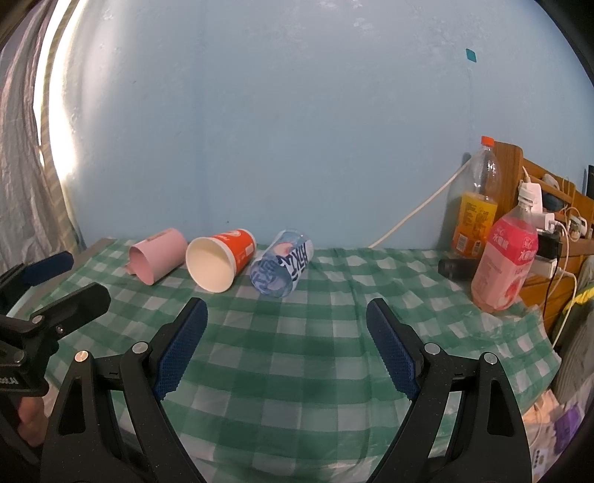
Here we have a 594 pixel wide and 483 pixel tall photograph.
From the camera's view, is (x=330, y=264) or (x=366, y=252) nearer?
(x=330, y=264)

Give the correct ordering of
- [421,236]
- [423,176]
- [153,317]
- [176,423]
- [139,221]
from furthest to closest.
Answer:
1. [139,221]
2. [421,236]
3. [423,176]
4. [153,317]
5. [176,423]

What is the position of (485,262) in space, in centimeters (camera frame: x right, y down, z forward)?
(30.6, 3.3, 25.8)

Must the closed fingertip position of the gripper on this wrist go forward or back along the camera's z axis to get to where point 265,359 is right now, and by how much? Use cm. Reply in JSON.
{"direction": "forward", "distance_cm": 9.9}

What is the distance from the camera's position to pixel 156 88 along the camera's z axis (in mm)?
340

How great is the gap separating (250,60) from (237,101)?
8.8 centimetres

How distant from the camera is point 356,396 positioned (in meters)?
0.181

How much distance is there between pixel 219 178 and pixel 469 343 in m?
0.505

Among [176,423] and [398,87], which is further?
[398,87]

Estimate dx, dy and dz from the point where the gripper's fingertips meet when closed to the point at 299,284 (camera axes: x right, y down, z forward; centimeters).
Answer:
(1.4, 3.0, 22.6)

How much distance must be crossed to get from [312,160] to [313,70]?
175 mm

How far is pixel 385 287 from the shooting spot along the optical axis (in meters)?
0.339

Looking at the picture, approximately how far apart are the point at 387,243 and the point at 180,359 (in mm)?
458

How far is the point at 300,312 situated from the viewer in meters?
0.298

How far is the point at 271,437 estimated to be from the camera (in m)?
0.145

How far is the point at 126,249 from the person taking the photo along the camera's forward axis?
444mm

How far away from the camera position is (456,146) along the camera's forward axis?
354 mm

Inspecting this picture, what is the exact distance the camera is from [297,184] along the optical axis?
1.386ft

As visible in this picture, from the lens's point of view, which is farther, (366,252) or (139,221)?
(139,221)

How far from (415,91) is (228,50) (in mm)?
365

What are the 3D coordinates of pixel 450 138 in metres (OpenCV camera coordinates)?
(0.331, -0.211, 0.349)

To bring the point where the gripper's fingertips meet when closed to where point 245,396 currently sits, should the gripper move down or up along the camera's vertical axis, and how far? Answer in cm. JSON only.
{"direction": "down", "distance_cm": 11.4}

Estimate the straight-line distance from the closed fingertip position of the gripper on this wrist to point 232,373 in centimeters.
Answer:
14.3

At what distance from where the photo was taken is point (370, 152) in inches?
15.15

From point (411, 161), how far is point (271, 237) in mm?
327

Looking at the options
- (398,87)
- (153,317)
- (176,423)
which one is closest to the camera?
(176,423)

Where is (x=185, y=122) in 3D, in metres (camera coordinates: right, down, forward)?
(-0.206, -0.235, 0.377)
